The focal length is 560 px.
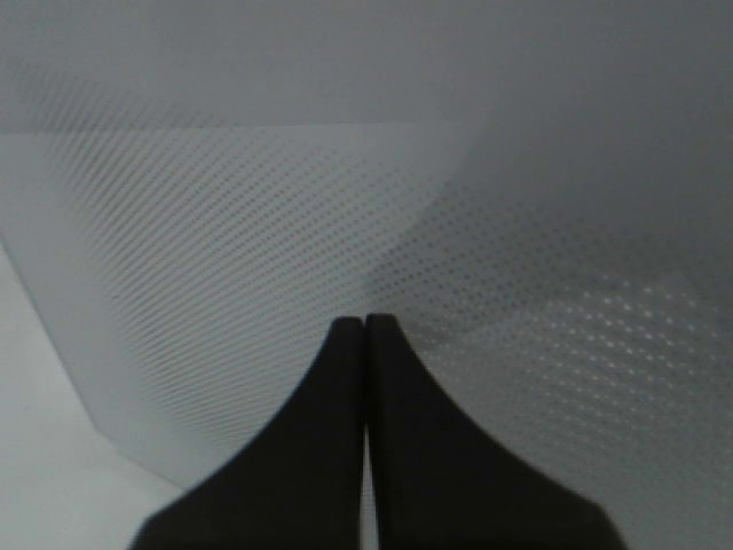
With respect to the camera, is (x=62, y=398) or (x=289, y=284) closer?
(x=289, y=284)

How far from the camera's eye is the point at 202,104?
4.74 inches

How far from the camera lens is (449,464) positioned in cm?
6.7

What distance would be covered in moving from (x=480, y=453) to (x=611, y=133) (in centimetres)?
5.0

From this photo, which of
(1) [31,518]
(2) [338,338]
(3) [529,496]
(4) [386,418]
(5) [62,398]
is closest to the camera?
(3) [529,496]

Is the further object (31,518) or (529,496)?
(31,518)

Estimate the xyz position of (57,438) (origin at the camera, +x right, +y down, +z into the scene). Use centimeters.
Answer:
(-15.5, 9.5, 28.8)

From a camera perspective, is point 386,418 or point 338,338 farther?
point 338,338

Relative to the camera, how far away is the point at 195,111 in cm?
12.2

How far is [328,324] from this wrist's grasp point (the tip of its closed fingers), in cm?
2.3

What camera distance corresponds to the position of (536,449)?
4.76 inches

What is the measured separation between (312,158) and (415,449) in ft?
0.207

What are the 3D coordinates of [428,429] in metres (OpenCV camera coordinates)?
(0.009, 0.024, 0.076)

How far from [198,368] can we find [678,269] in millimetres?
145

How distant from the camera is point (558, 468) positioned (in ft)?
0.394

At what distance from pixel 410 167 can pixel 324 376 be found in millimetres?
40

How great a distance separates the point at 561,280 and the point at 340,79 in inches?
2.08

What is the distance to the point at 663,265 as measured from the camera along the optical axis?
3.49 inches

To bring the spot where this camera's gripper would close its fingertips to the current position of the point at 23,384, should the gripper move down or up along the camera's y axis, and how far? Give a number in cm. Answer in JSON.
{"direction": "down", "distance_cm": 4.2}

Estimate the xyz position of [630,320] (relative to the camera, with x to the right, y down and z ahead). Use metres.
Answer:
(0.045, 0.012, 0.096)

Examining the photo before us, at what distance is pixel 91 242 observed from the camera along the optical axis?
176 millimetres

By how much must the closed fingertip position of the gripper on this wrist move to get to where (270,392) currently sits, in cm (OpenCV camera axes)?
(-2.8, 1.1, 4.8)

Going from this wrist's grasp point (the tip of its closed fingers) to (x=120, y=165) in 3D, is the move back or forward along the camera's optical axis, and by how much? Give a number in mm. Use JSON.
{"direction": "forward", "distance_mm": 25}

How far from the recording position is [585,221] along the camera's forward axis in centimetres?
9.2

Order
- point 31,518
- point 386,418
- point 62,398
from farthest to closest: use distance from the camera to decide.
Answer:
point 62,398
point 31,518
point 386,418

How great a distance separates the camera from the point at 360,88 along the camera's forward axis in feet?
0.332
